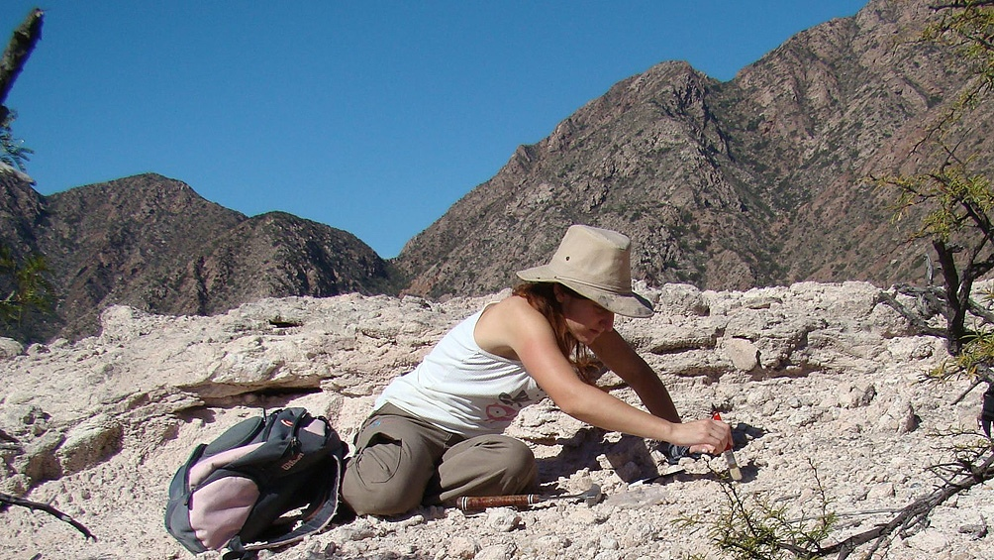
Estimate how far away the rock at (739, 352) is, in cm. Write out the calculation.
Edges: (725, 352), (758, 352)
Physical span ~ 18.6 cm
Apparent span = 758 - 725 = 33 px
Focal length ~ 750 px
Distance = focal length * physical span / apparent span = 750 * 18.6 / 33 = 422.7 cm
